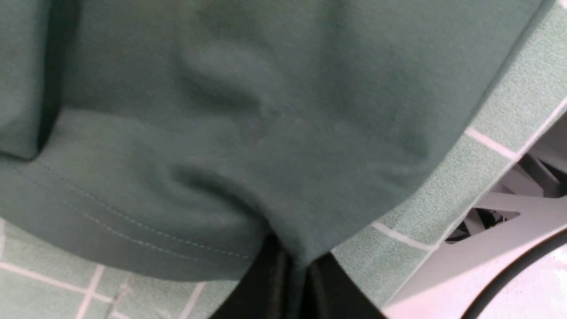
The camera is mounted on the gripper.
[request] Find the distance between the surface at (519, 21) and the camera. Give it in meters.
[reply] About 0.131 meters from the camera.
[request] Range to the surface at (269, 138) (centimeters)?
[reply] Approximately 13.0 centimeters.
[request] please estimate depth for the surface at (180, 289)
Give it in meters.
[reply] Looks like 0.179 meters.
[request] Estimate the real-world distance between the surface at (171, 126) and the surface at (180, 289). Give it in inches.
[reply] Around 3.3 inches, point to point.
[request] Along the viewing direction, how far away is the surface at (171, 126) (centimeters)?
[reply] About 13.2 centimeters from the camera.
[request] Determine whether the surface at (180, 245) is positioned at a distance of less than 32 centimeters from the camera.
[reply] yep
